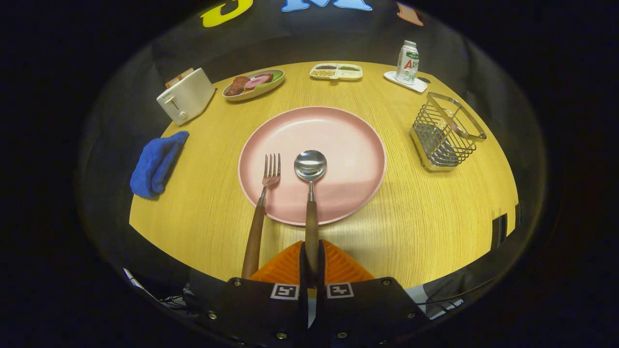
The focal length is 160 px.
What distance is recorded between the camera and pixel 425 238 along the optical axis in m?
0.15

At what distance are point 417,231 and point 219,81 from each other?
0.95 m

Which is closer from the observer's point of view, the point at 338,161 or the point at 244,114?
the point at 338,161

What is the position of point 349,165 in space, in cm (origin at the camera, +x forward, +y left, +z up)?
(21.7, -5.0, 1.8)

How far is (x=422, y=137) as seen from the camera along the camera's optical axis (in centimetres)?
20.1

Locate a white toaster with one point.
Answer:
(186, 95)

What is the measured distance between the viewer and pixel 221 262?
0.519ft

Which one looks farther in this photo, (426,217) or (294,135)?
(294,135)

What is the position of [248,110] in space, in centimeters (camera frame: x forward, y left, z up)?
(32.0, 15.8, 18.3)

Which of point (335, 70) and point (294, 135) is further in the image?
point (335, 70)

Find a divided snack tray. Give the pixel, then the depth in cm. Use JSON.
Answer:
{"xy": [337, 71], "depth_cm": 36.8}

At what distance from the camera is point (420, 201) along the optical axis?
0.584ft

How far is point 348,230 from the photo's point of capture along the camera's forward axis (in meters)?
0.17

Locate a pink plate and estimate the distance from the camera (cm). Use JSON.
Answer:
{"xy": [338, 140], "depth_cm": 23.9}

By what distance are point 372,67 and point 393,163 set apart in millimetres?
504

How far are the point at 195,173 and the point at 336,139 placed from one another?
278mm

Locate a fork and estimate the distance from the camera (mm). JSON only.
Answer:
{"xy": [263, 198], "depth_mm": 174}

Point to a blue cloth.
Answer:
(157, 165)

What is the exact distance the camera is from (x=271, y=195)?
20.2 centimetres

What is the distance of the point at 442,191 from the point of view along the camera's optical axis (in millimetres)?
177

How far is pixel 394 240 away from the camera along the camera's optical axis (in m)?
0.16

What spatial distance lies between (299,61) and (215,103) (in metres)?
0.41

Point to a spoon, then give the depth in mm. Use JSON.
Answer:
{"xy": [310, 167], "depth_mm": 204}
